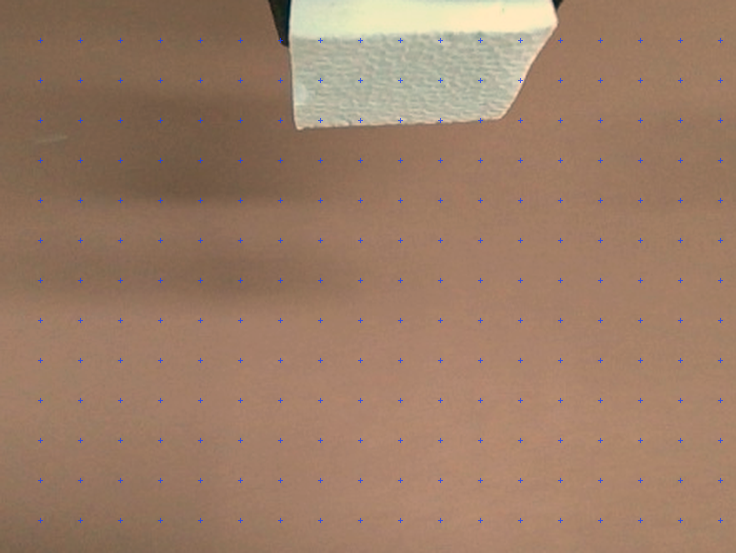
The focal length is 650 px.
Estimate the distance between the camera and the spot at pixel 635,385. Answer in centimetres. 43
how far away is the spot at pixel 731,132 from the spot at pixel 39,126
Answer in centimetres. 50
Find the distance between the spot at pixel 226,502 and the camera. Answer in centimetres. 40
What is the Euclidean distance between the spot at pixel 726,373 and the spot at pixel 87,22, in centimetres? 51
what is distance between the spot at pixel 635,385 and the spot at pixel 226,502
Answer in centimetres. 27
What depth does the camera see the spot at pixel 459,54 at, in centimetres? 13
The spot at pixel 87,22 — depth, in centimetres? 46
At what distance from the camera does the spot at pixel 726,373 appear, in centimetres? 43
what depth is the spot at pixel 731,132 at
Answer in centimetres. 47
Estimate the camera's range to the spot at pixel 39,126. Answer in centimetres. 44
